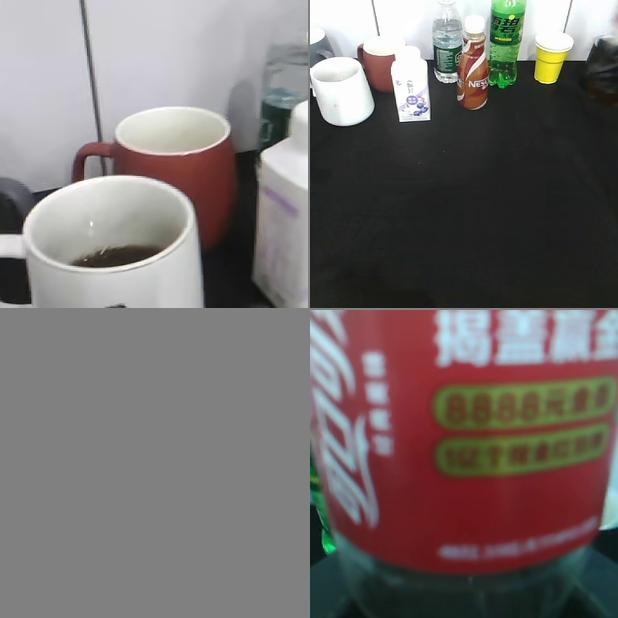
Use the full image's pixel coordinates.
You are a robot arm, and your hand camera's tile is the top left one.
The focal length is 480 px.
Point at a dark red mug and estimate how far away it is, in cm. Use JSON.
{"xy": [177, 159], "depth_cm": 28.4}
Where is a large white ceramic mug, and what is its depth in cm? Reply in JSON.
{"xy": [118, 281], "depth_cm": 19.4}
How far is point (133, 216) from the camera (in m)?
0.256
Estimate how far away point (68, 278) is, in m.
0.197
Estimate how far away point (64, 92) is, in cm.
37.3
